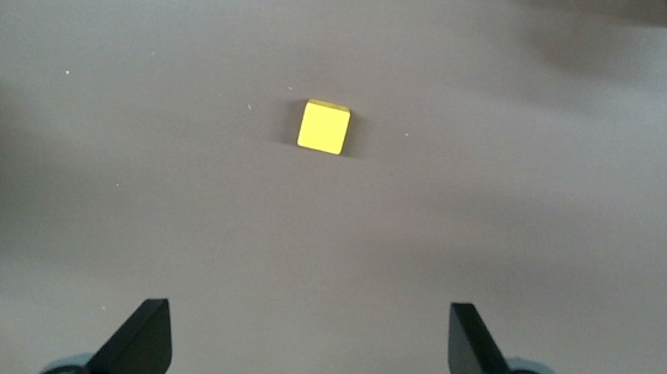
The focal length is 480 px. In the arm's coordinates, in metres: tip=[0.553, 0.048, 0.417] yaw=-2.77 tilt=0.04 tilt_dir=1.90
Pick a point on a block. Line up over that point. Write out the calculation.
Block: pixel (322, 125)
Spot straight below the gripper: (333, 144)
Error right in the image ~ -0.011 m
Error up in the image ~ 0.021 m
Image right, in the arm's axes = (cos(yaw), sin(yaw)) = (cos(-2.77), sin(-2.77)) = (-0.932, -0.363)
Image up, in the arm's axes = (-sin(yaw), cos(yaw)) = (0.363, -0.932)
Move = error right * image right + error up * image up = -0.011 * (-0.932, -0.363) + 0.021 * (0.363, -0.932) = (0.018, -0.016) m
Target = tip + move = (0.553, 0.048) + (0.018, -0.016) = (0.571, 0.032) m
Distance to move = sqrt(0.018**2 + (-0.016)**2) = 0.024 m
Lined up to begin with (within 0.02 m)? 0.024 >= 0.02, so no
